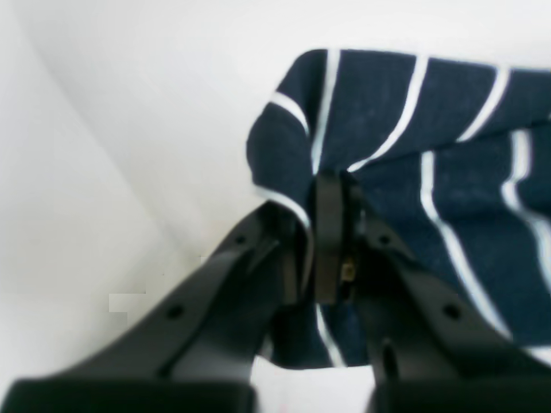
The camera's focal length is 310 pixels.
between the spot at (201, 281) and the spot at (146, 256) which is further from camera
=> the spot at (146, 256)
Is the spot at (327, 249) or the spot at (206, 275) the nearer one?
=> The spot at (206, 275), by the look of it.
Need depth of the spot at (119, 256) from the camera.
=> 64.0 centimeters from the camera.
